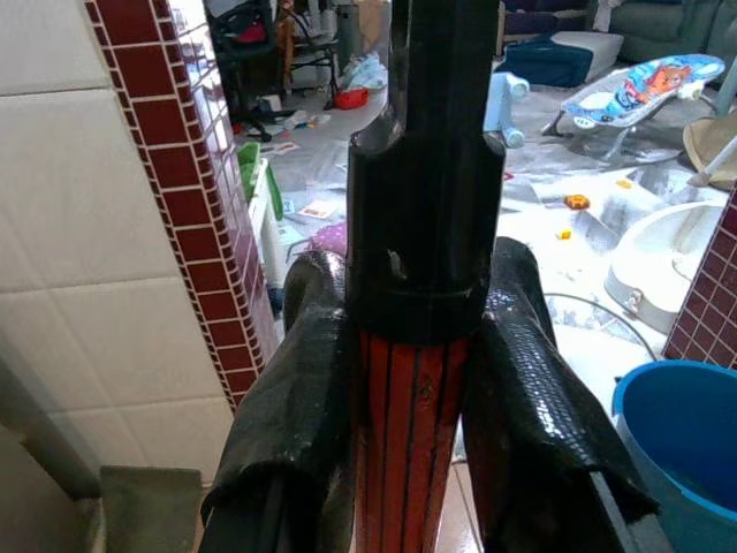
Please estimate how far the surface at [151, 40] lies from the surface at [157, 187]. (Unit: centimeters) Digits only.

15.1

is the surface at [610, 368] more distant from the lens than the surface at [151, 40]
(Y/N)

Y.

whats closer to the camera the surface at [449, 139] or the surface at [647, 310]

surface at [449, 139]

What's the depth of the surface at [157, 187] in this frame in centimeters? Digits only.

52.7

